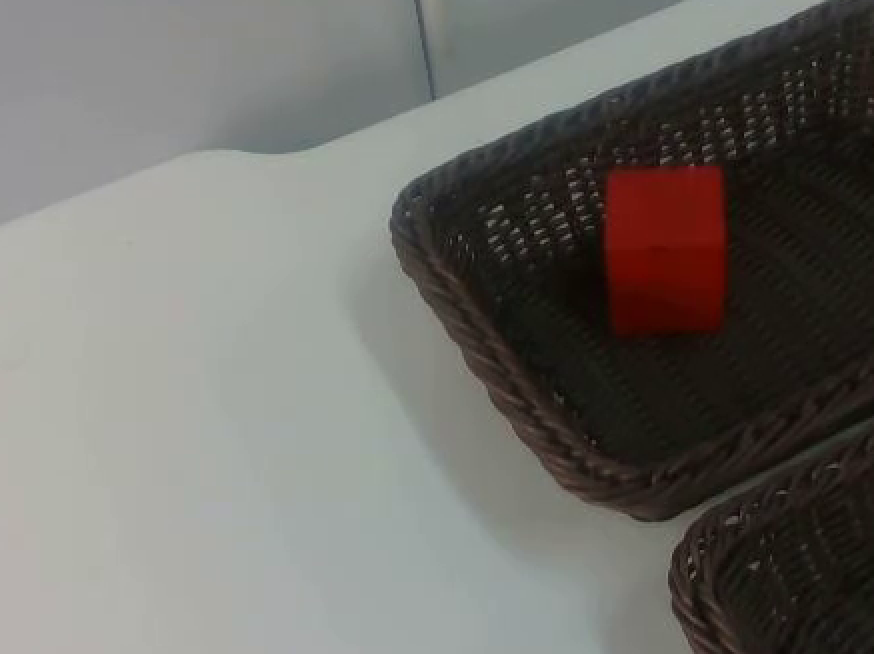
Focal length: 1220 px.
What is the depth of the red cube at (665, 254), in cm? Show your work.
Real size ≈ 6.8 cm
Opposite edges: (665, 169), (665, 333)
Size in the image = 333 - 169 = 164 px
Distance from the camera = focal length × real size / size in the image = 1220 × 6.8 / 164 = 50.6 cm
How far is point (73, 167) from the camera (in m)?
0.60
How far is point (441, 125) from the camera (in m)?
0.64
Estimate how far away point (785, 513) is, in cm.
43.8
